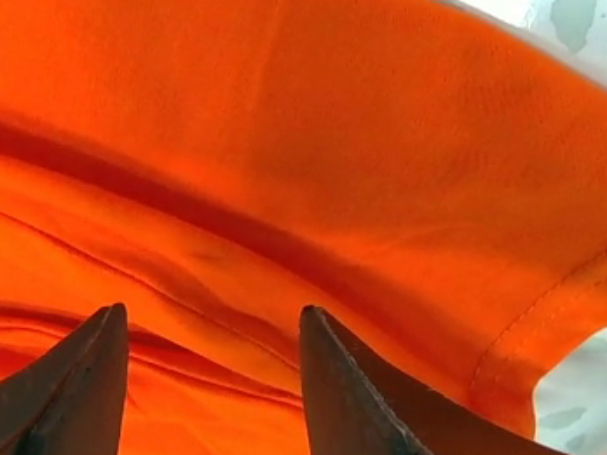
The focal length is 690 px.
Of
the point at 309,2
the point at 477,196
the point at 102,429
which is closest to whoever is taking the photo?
the point at 102,429

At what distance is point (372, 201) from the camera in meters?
0.164

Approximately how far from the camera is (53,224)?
171 millimetres

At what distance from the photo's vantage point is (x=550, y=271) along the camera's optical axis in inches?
6.62

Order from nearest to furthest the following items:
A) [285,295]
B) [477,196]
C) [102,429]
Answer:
[102,429]
[477,196]
[285,295]

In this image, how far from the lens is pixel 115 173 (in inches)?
6.41

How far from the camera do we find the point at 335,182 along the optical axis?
6.34 inches

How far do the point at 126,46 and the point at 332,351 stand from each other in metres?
0.077

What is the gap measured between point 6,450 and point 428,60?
10.8 centimetres

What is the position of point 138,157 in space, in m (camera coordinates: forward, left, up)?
(0.159, 0.039, 0.016)

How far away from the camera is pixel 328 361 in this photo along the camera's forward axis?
11.4 centimetres

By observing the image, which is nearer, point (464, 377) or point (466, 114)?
point (466, 114)

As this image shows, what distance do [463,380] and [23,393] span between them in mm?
135

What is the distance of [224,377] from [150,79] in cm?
9.1

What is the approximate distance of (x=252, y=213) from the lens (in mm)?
168

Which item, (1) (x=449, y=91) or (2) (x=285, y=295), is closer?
(1) (x=449, y=91)

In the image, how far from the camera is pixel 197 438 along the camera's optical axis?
22.2cm

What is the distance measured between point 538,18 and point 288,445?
0.145 m

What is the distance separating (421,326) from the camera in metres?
0.188

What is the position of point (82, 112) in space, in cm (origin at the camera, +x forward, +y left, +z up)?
(15.2, 5.0, 2.6)

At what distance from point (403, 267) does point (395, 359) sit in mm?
31

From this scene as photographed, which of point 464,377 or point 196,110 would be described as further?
point 464,377

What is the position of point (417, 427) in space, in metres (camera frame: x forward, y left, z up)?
(0.084, -0.014, -0.024)
